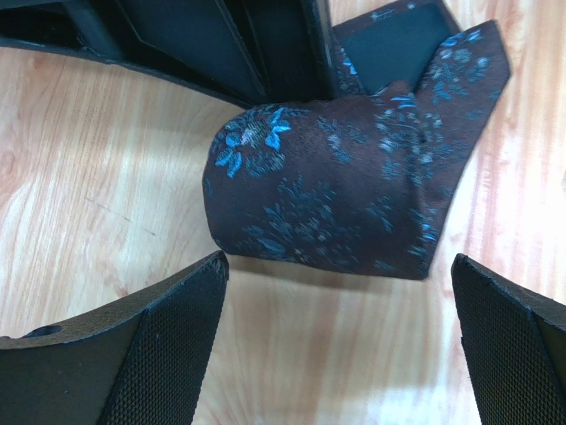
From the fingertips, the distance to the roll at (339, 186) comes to 49 millimeters.
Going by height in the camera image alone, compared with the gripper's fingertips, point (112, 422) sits lower.
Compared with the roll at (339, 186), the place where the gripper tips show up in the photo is lower.
